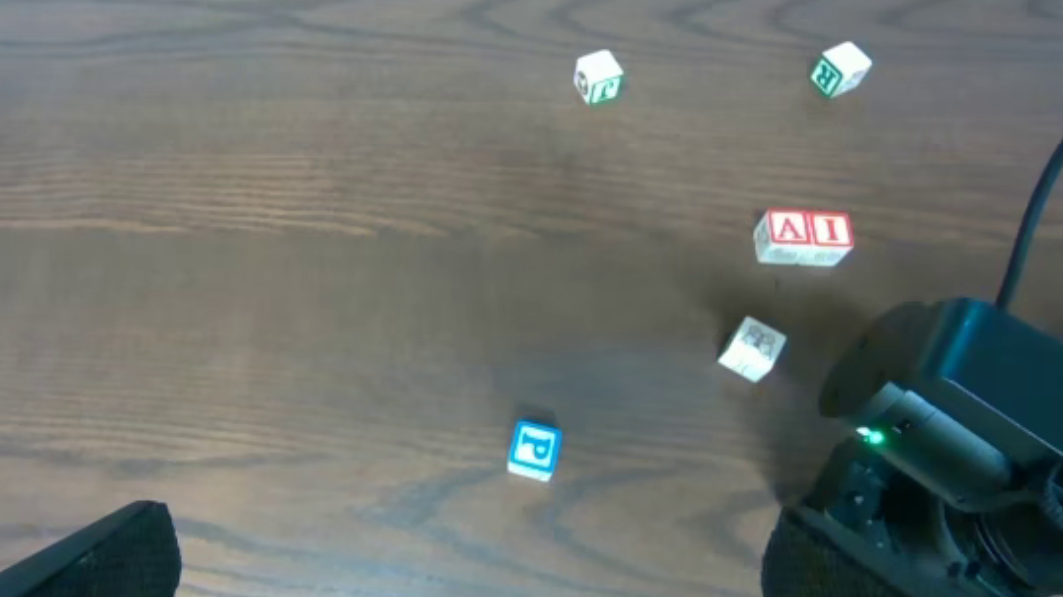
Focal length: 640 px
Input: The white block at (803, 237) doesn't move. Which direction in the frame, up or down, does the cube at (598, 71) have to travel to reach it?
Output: down
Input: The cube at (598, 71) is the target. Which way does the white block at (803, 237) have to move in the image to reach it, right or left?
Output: left
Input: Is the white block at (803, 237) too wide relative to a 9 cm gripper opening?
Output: no
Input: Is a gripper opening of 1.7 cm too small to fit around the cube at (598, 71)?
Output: yes
